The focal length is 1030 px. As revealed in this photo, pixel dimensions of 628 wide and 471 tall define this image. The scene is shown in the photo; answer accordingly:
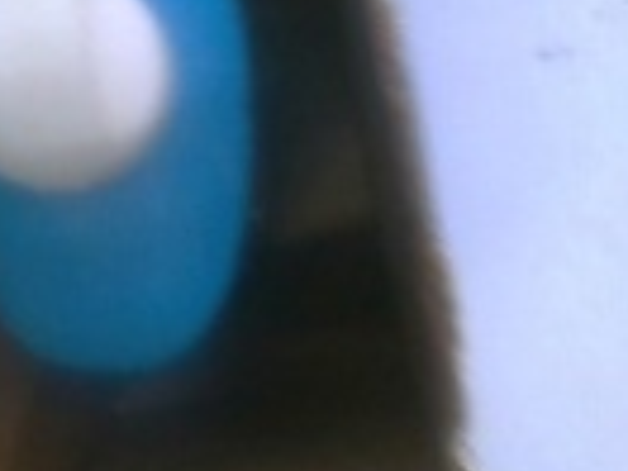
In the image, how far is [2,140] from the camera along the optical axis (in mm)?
137

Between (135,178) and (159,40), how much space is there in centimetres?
2.3

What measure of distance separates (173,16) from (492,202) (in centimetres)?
19.0

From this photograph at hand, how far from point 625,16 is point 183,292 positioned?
0.213 metres

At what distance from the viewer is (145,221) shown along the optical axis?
0.528 ft

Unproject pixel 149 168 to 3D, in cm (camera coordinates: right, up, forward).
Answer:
(-2.5, 1.0, 15.7)

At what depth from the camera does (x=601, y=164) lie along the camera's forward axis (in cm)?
33.3

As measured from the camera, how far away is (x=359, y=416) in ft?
0.726

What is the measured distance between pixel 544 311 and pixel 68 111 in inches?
9.02

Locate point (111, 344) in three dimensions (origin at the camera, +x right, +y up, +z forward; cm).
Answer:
(-3.4, -1.8, 17.0)

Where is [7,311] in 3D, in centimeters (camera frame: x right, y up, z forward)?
(-5.1, -1.3, 16.9)

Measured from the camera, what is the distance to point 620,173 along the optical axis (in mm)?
333

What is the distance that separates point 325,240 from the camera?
336 mm

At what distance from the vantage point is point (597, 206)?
1.094 feet

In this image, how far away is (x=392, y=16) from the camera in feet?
0.546

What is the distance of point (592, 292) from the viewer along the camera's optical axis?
336mm
